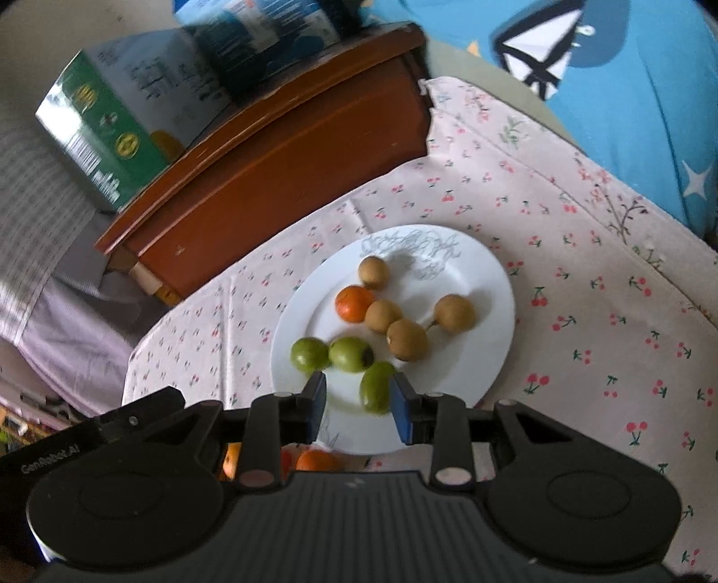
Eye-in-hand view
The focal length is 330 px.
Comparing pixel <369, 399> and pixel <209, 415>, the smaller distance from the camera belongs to pixel <209, 415>.
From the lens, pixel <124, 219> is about 33.7 centimetres away.
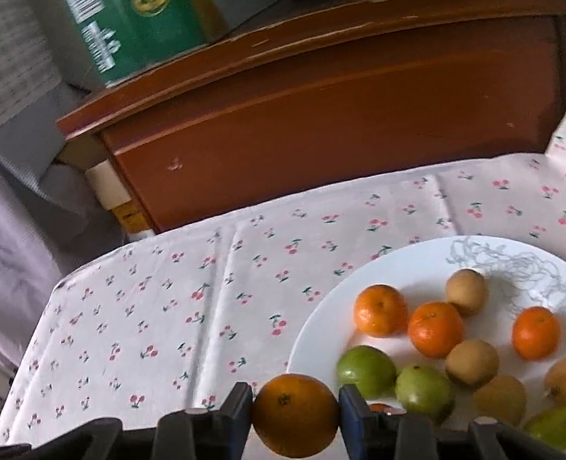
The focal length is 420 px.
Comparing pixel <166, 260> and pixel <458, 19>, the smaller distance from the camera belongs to pixel <458, 19>.
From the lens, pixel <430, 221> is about 31.2 centimetres away.
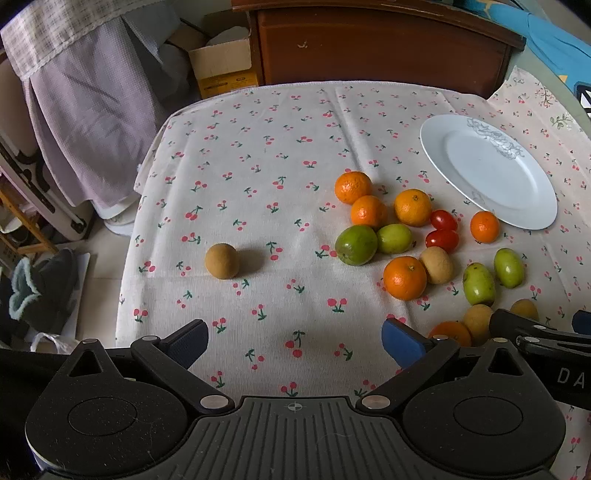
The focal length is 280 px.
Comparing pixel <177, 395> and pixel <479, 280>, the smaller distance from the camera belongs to pixel <177, 395>.
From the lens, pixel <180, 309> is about 19.2 centimetres away.
